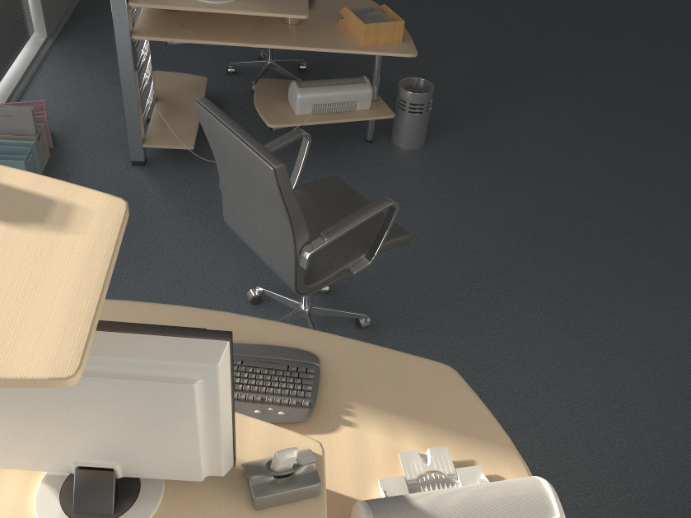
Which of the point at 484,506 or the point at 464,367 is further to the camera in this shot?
the point at 464,367

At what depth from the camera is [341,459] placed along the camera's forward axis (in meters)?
1.77

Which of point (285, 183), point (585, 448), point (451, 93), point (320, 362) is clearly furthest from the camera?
point (451, 93)

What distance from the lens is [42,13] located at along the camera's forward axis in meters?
4.93

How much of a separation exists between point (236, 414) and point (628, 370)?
206 cm

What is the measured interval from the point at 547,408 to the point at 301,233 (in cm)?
127

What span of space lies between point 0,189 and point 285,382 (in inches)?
35.4

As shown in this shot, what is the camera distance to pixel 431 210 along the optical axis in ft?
12.8

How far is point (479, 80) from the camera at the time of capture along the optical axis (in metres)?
5.21

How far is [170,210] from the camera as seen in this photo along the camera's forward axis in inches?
146

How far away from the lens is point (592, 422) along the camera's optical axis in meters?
2.86

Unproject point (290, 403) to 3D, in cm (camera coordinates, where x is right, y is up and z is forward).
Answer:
(-14, -37, 186)

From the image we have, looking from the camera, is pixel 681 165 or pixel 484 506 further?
pixel 681 165

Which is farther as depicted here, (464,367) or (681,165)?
(681,165)

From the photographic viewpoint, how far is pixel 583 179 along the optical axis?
4.28 metres

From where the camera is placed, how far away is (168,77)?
453cm

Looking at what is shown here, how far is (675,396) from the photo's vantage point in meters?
3.00

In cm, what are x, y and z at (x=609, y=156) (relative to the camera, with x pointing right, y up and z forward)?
(164, 64, 451)

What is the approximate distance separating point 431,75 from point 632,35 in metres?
2.14

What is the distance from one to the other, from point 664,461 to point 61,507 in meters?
2.21

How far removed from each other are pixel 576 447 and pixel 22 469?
2.03 meters

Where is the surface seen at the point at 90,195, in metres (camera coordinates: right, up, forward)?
(-0.44, 0.11, 1.27)

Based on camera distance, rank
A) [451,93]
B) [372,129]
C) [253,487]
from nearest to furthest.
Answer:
[253,487] → [372,129] → [451,93]
